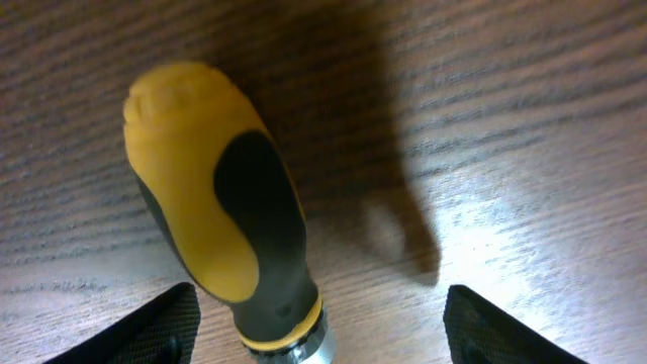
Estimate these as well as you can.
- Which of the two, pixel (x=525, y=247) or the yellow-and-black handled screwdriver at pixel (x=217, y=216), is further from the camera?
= pixel (x=525, y=247)
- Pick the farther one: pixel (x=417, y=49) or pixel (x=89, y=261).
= pixel (x=89, y=261)
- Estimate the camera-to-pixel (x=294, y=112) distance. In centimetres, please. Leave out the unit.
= 8.4
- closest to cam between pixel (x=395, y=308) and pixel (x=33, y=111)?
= pixel (x=33, y=111)
